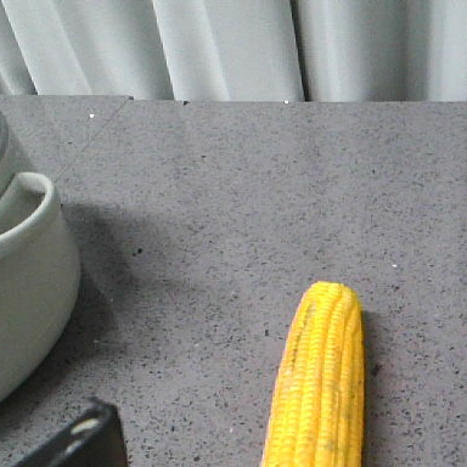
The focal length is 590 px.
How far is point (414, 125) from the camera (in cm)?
58.3
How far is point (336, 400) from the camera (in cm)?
30.5
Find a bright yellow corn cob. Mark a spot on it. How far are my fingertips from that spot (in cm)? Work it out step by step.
Where the fingertips would meet: at (326, 440), depth ~ 11.7 cm
Bright yellow corn cob: at (311, 459), depth ~ 27.9 cm
Forward = object depth - fingertip depth = 27.9 - 11.7 = 16.2 cm
Right of the fingertips ~ -0.6 cm
Down from the fingertips ~ 5.2 cm
Distance = sqrt(forward**2 + right**2 + down**2) = sqrt(16.2**2 + (-0.6)**2 + 5.2**2) = 17.0 cm
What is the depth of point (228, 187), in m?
0.536
